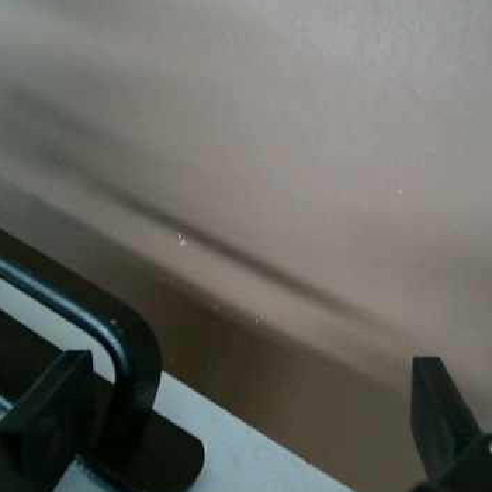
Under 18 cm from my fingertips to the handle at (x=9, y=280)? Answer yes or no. yes
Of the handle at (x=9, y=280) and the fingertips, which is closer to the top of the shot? the handle at (x=9, y=280)
